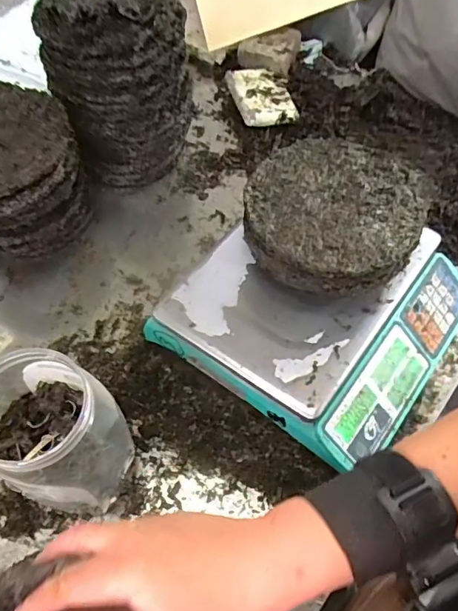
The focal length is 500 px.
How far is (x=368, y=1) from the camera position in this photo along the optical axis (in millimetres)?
1074

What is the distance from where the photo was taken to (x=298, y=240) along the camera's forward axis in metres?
0.571

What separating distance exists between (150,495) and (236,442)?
0.125 m

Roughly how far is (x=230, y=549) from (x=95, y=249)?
636 millimetres

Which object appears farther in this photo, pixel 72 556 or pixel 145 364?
pixel 145 364

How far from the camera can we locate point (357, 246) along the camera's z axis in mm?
564

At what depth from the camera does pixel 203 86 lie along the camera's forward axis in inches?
41.83

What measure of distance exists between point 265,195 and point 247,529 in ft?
1.415

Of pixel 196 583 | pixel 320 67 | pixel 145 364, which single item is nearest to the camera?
pixel 196 583

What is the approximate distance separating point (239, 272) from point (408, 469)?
0.402m

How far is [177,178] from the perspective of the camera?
89.9 centimetres

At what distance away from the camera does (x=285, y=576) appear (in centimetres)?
24.4

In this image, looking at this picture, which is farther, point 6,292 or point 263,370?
point 6,292

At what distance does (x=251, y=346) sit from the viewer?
1.912 ft

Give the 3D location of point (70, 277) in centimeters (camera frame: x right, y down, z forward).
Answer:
(-24.9, -4.3, 77.5)

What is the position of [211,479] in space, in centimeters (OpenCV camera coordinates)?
(-2.2, 21.8, 60.5)

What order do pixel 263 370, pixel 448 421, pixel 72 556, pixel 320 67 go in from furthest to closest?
pixel 320 67 > pixel 263 370 > pixel 448 421 > pixel 72 556

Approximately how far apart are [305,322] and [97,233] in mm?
400

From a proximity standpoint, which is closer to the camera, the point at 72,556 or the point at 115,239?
the point at 72,556

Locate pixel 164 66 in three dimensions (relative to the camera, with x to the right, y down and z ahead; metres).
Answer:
(-0.094, -0.344, 0.740)

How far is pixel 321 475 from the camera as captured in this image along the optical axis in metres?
0.606

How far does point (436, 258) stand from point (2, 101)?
641 mm

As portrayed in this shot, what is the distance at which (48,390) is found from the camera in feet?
1.733
